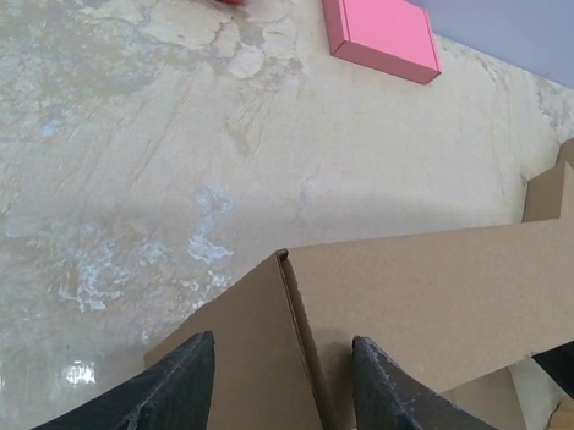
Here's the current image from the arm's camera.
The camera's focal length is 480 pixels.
**Please estimate how far the paper box seen at <380, 32> lies ahead of the gripper tips along its pointing axis. Answer in cm.**
roughly 40 centimetres

**How big is the sideways gap from the hand to the paper box seen at <380, 32>, and which way (cm)?**
8 centimetres right

